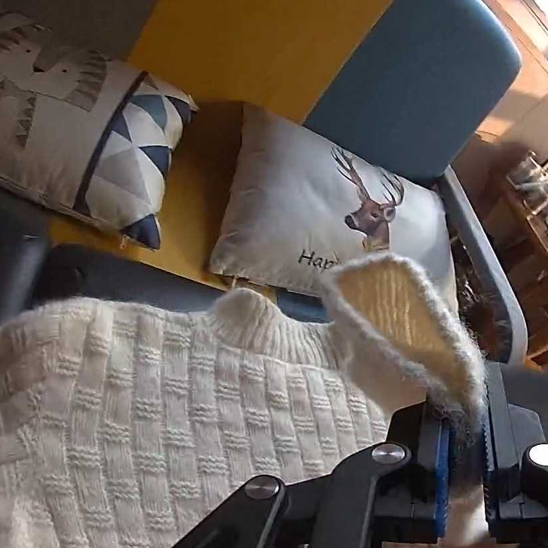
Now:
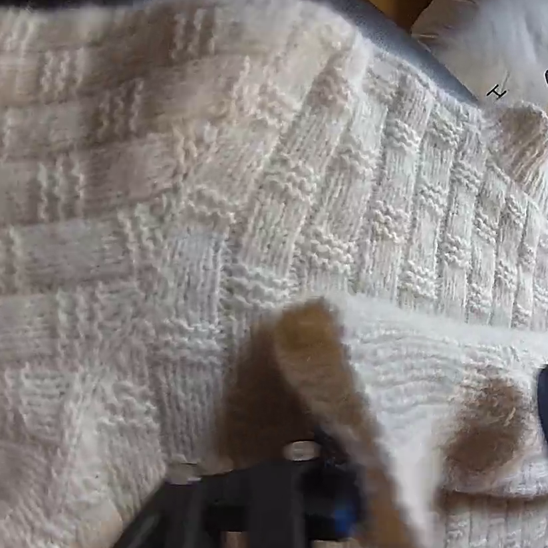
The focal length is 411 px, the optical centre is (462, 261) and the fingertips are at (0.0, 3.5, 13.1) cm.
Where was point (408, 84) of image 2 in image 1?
[142, 320]
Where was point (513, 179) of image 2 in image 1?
[244, 349]
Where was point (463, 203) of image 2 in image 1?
[201, 382]
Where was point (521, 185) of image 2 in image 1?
[254, 350]
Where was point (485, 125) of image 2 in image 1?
[210, 321]
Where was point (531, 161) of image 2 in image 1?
[255, 331]
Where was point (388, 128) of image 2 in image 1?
[136, 352]
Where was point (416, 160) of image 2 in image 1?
[159, 366]
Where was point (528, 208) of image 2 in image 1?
[266, 364]
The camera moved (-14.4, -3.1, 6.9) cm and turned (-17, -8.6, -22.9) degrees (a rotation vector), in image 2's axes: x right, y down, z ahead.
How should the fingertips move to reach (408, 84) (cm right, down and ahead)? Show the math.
Same point in image 1: (142, 320)
Lens distortion: too large to triangulate
Depth by eye ≈ 16.0 cm
Right of the camera ≈ -2.3 cm
Down from the camera ≈ -7.5 cm
Offset = (right, down, depth) - fingertips = (-2.3, -7.5, 16.0) - (0.0, 3.5, 13.1) = (-2.3, -11.0, 2.9) cm
Would closing now pinch that exact spot? no
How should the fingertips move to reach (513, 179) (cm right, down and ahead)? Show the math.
Same point in image 1: (244, 349)
Lens distortion: too large to triangulate
Depth by eye ≈ 21.8 cm
Right of the camera ≈ 2.7 cm
Down from the camera ≈ -4.5 cm
Offset = (right, down, depth) - fingertips = (2.7, -4.5, 21.8) - (0.0, 3.5, 13.1) = (2.7, -8.0, 8.7) cm
Would closing now pinch that exact spot? no
